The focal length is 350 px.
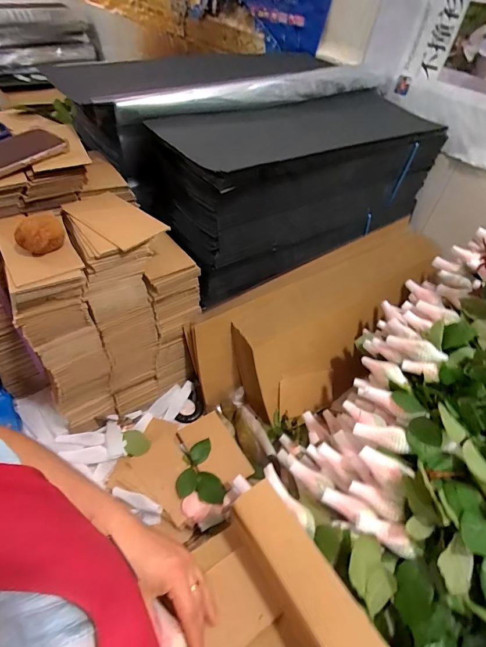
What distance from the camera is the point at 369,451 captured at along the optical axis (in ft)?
1.408

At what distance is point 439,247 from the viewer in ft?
2.697

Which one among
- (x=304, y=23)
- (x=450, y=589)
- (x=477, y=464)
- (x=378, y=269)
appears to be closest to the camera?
(x=450, y=589)

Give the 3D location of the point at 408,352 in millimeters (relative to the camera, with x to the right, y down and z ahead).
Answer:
(254, 44, 531)

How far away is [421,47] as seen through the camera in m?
0.714

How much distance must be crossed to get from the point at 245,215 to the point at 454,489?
45.1 centimetres

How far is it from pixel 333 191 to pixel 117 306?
0.417m

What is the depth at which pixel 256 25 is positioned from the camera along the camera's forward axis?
1107 mm

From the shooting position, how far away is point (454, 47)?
0.666m

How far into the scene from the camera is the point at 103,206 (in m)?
0.531

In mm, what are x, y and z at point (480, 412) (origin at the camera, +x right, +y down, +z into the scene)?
(324, 122, 472)

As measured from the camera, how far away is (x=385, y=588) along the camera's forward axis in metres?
0.384

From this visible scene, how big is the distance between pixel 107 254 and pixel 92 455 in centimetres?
36.2

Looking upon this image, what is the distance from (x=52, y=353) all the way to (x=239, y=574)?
14.88 inches

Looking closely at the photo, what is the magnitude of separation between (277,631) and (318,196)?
609 mm

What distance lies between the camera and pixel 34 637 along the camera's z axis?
0.602 ft

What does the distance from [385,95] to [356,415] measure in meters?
0.757

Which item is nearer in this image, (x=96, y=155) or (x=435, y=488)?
(x=435, y=488)

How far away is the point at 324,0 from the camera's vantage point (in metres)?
0.917

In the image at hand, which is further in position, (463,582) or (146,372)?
(146,372)

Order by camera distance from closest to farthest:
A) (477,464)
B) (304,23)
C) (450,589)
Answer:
(450,589) → (477,464) → (304,23)

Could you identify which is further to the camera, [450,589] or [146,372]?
[146,372]

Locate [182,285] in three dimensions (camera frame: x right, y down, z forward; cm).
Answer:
(-9.7, -6.1, 55.4)
